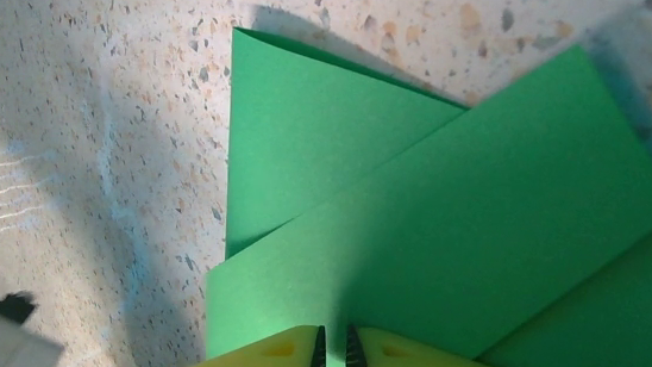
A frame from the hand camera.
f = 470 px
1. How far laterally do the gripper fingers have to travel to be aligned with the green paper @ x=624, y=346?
3.6 centimetres to the right
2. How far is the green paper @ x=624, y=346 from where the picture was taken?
5.8 centimetres
